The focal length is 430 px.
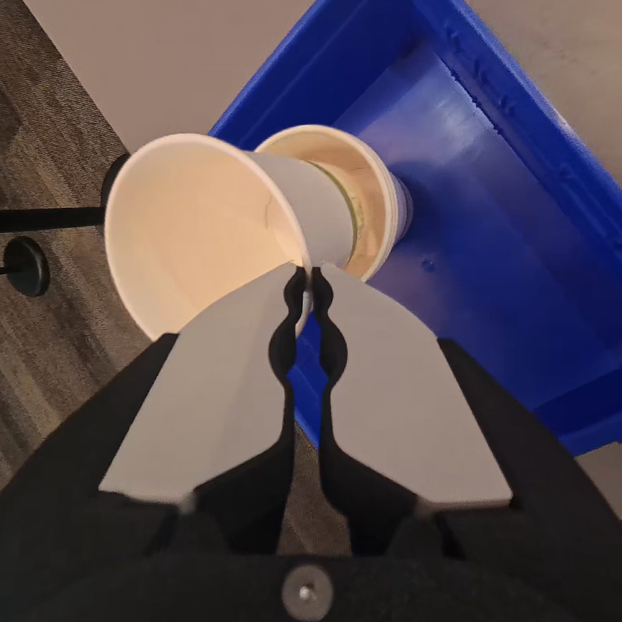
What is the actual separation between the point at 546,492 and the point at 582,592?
0.044 ft

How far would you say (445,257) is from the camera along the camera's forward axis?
1.032 ft

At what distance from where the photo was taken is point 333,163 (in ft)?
0.683

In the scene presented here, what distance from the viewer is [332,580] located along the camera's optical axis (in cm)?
5.2

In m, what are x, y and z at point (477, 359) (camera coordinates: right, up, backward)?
(0.127, -0.035, -0.323)

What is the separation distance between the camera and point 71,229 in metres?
1.570

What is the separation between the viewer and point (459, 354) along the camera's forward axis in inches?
3.58

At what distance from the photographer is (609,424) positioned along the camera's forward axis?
0.835 ft

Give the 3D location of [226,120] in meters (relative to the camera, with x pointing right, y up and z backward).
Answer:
(-0.050, 0.115, -0.252)

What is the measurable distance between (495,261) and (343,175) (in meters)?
0.152

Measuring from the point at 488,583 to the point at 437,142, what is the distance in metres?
0.298

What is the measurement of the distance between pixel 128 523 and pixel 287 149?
0.621 ft

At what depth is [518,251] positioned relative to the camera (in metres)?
0.294

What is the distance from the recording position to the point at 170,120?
387 mm

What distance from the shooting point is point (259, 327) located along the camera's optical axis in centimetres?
9.7

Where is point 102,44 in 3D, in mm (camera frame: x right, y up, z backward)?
(-197, 255, -397)
